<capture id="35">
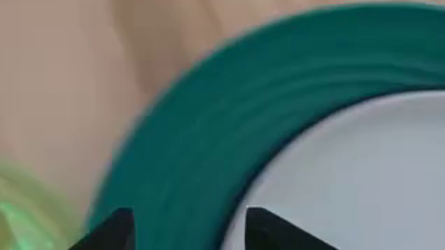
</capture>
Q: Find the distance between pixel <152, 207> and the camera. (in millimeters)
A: The camera is separated from pixel <152, 207> by 194 mm.
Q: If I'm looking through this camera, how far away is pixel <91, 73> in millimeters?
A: The camera depth at pixel <91, 73> is 241 mm.
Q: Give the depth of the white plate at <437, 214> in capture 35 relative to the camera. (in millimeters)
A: The distance from the camera to the white plate at <437, 214> in capture 35 is 215 mm.
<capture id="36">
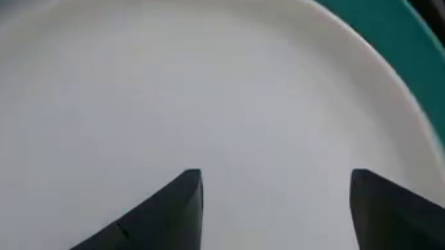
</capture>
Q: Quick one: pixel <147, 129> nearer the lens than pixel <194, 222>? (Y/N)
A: N
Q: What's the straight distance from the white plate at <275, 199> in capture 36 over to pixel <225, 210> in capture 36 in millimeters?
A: The vector from the white plate at <275, 199> in capture 36 to pixel <225, 210> in capture 36 has a length of 22 mm.
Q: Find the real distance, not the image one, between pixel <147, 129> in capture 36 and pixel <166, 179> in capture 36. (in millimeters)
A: Between pixel <147, 129> in capture 36 and pixel <166, 179> in capture 36, the distance is 19 mm.
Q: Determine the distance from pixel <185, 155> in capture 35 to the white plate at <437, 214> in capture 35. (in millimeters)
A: As the crow flies, pixel <185, 155> in capture 35 to the white plate at <437, 214> in capture 35 is 114 mm.
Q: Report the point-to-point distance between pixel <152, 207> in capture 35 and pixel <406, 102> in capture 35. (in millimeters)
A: Pixel <406, 102> in capture 35 lies at a distance from pixel <152, 207> in capture 35 of about 115 mm.
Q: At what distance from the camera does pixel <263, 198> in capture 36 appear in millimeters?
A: The distance from the camera to pixel <263, 198> in capture 36 is 164 mm.
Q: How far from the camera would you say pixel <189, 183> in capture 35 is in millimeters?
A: The distance from the camera to pixel <189, 183> in capture 35 is 200 mm.
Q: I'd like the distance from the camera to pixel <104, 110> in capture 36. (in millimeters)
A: Pixel <104, 110> in capture 36 sits 149 mm from the camera.
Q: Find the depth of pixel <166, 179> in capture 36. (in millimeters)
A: Seen from the camera, pixel <166, 179> in capture 36 lies at a depth of 153 mm.
